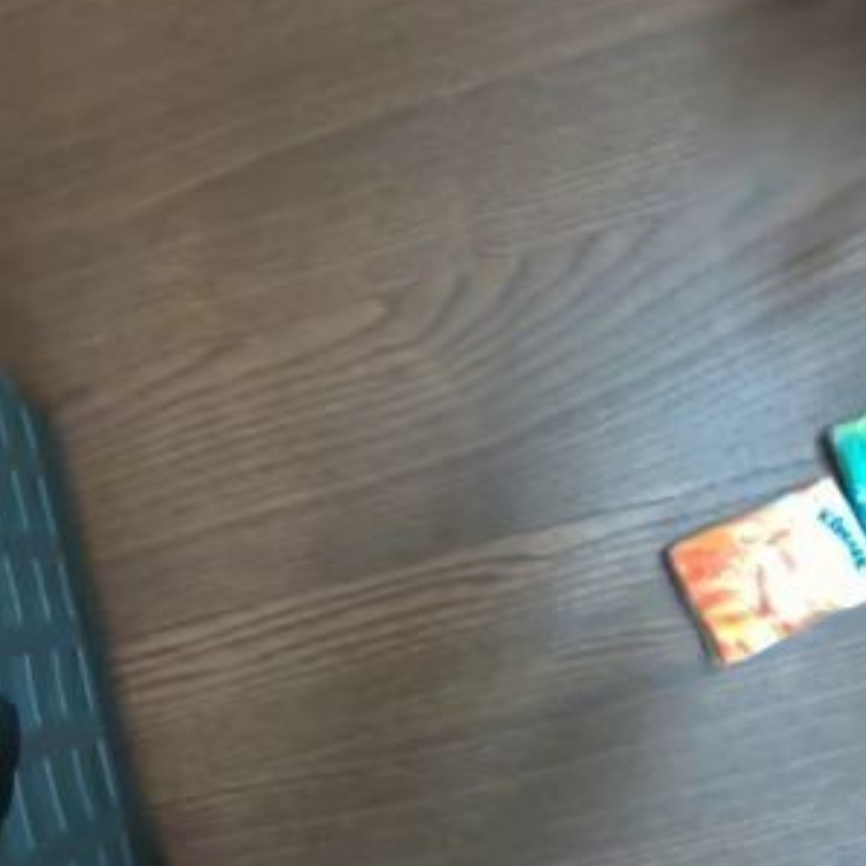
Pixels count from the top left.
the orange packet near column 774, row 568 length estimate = 73 millimeters.
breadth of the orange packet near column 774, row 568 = 48 millimeters.
